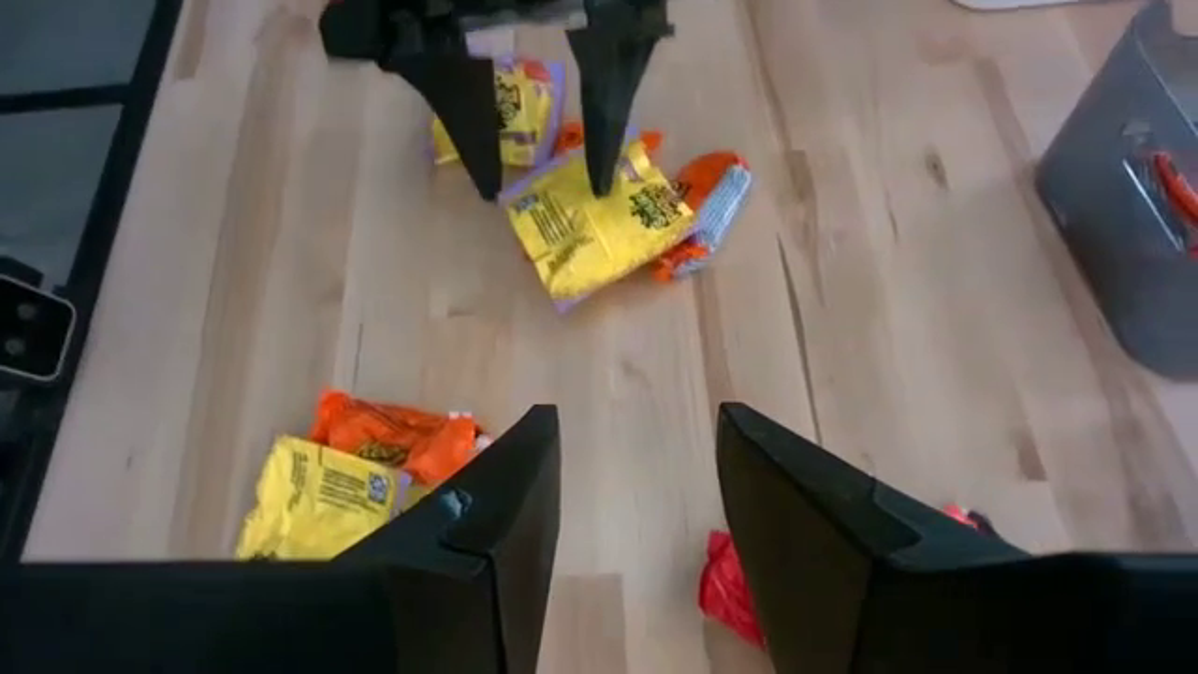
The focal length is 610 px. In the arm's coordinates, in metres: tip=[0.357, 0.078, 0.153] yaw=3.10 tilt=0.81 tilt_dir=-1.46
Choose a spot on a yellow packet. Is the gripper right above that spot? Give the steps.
Yellow packet: pixel (592, 236)
Going straight down, the gripper lands at: (680, 537)
Gap right in the image ≈ -0.033 m
Gap up in the image ≈ 0.129 m
Image right, in the arm's axes = (cos(yaw), sin(yaw)) = (cos(3.10), sin(3.10)) = (-0.999, 0.042)
Image up, in the arm's axes = (-sin(yaw), cos(yaw)) = (-0.042, -0.999)
Move = gap right × image right + gap up × image up = -0.033 × (-0.999, 0.042) + 0.129 × (-0.042, -0.999) = (0.028, -0.130) m
Goal = tip + move = (0.357, 0.078) + (0.028, -0.130) = (0.385, -0.052) m
Distance to move = √(0.028² + (-0.130)²) = 0.133 m
Lined up (within 0.02 m)? 0.133 ≥ 0.02, so no
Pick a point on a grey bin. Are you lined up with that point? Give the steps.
Grey bin: pixel (1120, 223)
Going straight down, the gripper lands at: (680, 537)
Gap right in the image ≈ 0.184 m
Gap up in the image ≈ 0.115 m
Image right, in the arm's axes = (cos(yaw), sin(yaw)) = (cos(3.10), sin(3.10)) = (-0.999, 0.042)
Image up, in the arm's axes = (-sin(yaw), cos(yaw)) = (-0.042, -0.999)
Move = gap right × image right + gap up × image up = 0.184 × (-0.999, 0.042) + 0.115 × (-0.042, -0.999) = (-0.189, -0.107) m
Goal = tip + move = (0.357, 0.078) + (-0.189, -0.107) = (0.168, -0.029) m
Distance to move = √((-0.189)² + (-0.107)²) = 0.217 m
Lined up (within 0.02 m)? 0.217 ≥ 0.02, so no
